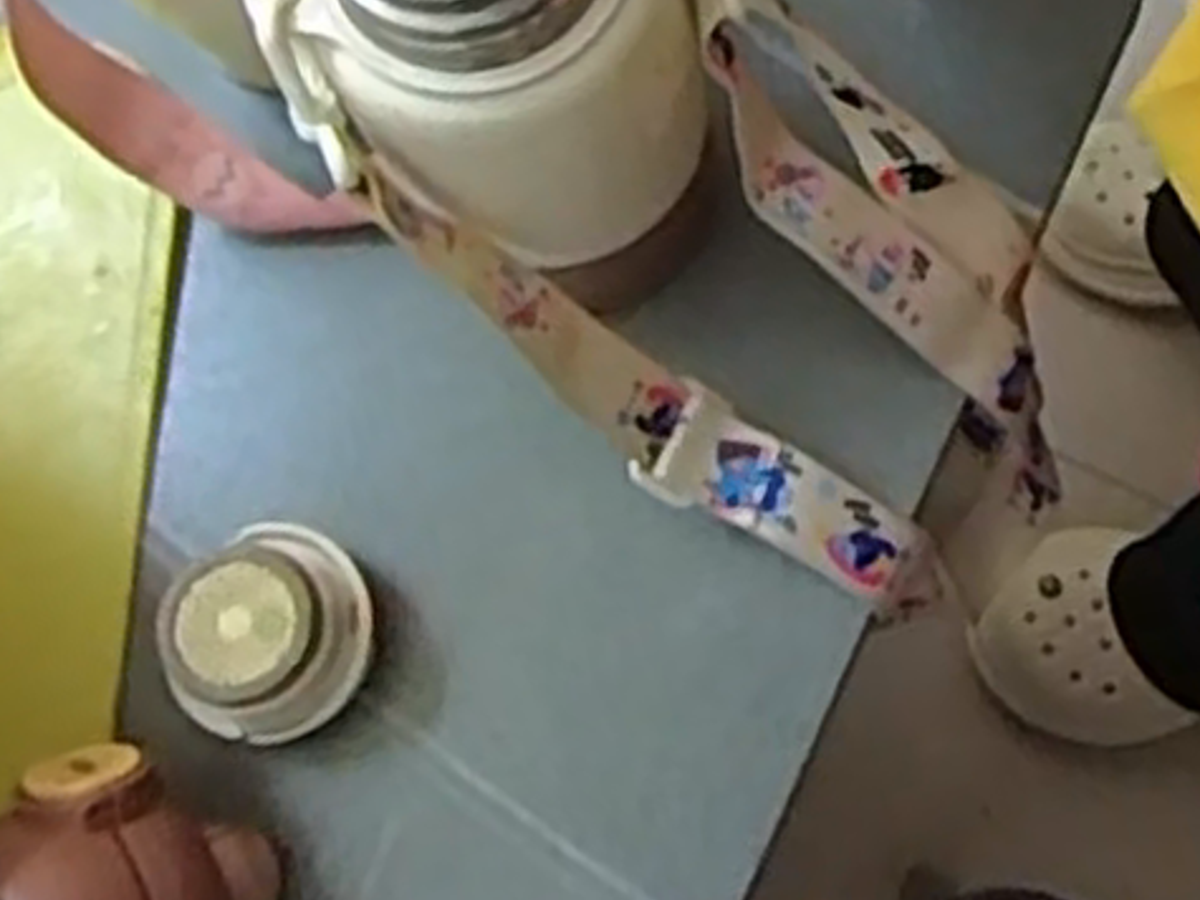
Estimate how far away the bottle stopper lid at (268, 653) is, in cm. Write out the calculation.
Endpoints: (269, 523), (268, 754)
Actual span ≈ 6.0 cm
Span in the image = √((269 - 268)² + (754 - 523)²) = 231 px
Focal length ≈ 1760 px
Distance from the camera = focal length × actual span / span in the image = 1760 × 6.0 / 231 = 45.7 cm
